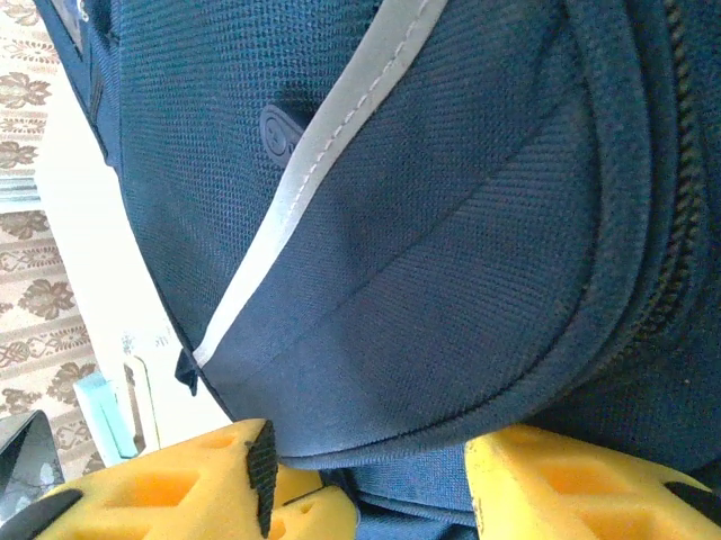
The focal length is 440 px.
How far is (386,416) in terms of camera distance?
4.08 inches

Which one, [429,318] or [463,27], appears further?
[429,318]

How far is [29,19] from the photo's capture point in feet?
1.537

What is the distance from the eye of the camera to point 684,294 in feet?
0.211

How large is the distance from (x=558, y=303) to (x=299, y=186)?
2.40 inches

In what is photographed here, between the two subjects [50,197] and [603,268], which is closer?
[603,268]

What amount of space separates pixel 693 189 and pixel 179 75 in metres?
0.127

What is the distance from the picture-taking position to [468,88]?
0.068m

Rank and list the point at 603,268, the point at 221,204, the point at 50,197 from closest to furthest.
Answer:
1. the point at 603,268
2. the point at 221,204
3. the point at 50,197

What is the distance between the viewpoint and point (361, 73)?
0.080m

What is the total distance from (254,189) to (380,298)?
4.6 centimetres

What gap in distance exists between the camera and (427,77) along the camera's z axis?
7.2 cm

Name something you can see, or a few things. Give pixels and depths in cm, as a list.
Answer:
- zip (666, 224): 5.9 cm

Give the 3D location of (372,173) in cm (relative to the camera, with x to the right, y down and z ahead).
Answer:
(0.2, -1.9, 8.6)

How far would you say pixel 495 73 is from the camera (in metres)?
0.065

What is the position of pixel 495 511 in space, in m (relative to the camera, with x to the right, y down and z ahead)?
(0.022, 0.041, 0.074)

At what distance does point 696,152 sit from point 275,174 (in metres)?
0.082

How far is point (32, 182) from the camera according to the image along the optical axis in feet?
2.307
